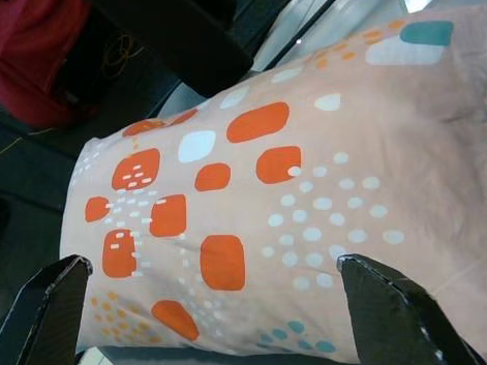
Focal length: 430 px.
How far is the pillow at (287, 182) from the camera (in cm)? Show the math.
Actual size ≈ 35.5 cm
Edge pixels: (287, 65), (287, 352)
Apparent size = 352 - 65 = 287 px
Distance from the camera = focal length * actual size / apparent size = 430 * 35.5 / 287 = 53.2 cm
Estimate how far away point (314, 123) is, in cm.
46.2
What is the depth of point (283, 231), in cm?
44.0
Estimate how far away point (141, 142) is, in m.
0.663
